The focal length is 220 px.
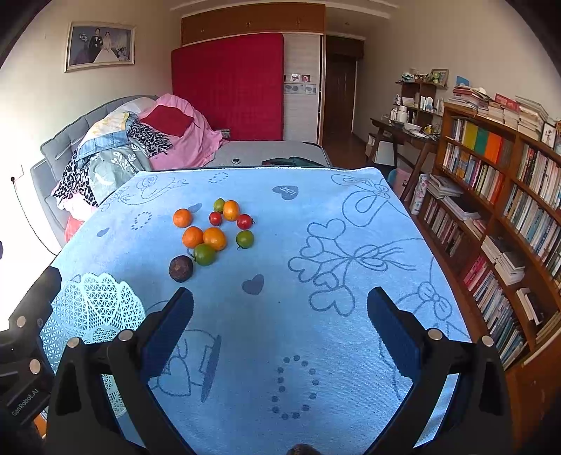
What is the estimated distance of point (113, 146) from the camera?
920 millimetres

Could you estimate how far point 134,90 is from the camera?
182.6 cm

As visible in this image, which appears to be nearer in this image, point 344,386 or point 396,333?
point 396,333

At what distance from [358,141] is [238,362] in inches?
184.26

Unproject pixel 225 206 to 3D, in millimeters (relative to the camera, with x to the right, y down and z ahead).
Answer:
(-103, -46, 412)

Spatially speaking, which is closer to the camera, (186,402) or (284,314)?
(186,402)

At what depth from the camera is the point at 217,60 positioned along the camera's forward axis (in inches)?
93.88

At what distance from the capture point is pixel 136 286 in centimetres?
28.3

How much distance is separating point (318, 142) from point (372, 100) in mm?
1509

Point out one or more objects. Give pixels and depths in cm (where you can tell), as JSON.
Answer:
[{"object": "fruits", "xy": [214, 231], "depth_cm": 34.7}, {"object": "basket", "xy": [91, 308]}, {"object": "bookshelf", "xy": [498, 196]}]

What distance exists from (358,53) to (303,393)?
5435mm

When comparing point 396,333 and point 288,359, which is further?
point 288,359

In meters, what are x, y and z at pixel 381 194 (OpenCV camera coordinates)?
(0.263, -0.091, 0.500)

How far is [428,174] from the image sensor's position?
5.056 ft

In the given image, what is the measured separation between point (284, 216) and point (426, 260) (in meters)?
0.290

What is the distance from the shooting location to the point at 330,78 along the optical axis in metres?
4.132

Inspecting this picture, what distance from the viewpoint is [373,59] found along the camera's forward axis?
9.337ft

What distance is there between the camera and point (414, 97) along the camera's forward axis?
1.842 metres
